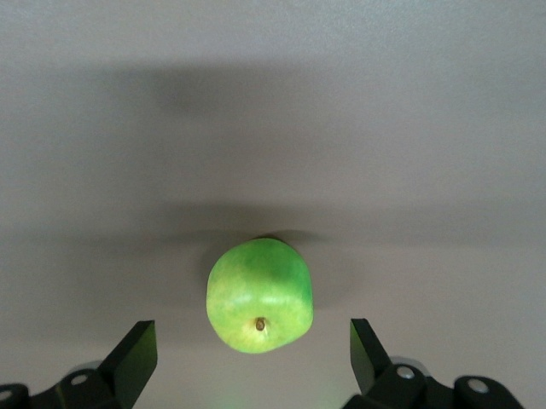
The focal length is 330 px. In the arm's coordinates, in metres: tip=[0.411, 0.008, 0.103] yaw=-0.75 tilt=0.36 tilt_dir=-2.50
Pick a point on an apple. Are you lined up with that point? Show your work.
Apple: at (258, 287)
Spot straight below the gripper: (268, 219)
Gap right in the picture ≈ -0.002 m
Gap up in the picture ≈ -0.018 m
Picture right, in the arm's axes = (cos(yaw), sin(yaw)) = (cos(-0.75), sin(-0.75)) = (0.732, -0.682)
Picture up, in the arm's axes = (-sin(yaw), cos(yaw)) = (0.682, 0.732)
Move = gap right × picture right + gap up × picture up = -0.002 × (0.732, -0.682) + (-0.018) × (0.682, 0.732) = (-0.014, -0.012) m
Goal = tip + move = (0.411, 0.008) + (-0.014, -0.012) = (0.397, -0.004) m
Distance to move = √((-0.014)² + (-0.012)²) = 0.018 m
Lined up (within 0.02 m)? 0.018 < 0.02, so yes
